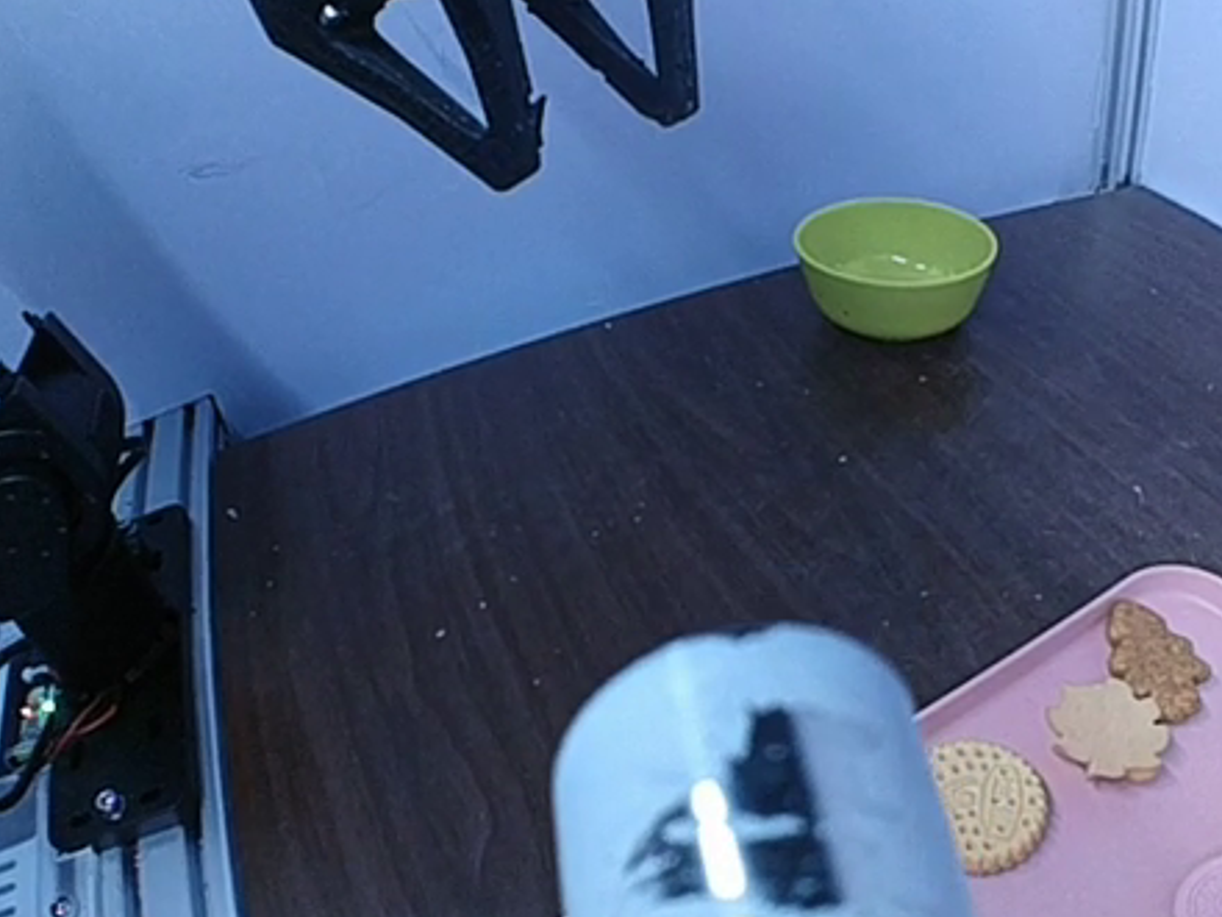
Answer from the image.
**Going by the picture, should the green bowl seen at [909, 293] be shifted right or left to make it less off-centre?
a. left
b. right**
a

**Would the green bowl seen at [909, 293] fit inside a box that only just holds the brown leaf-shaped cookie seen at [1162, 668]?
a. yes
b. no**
b

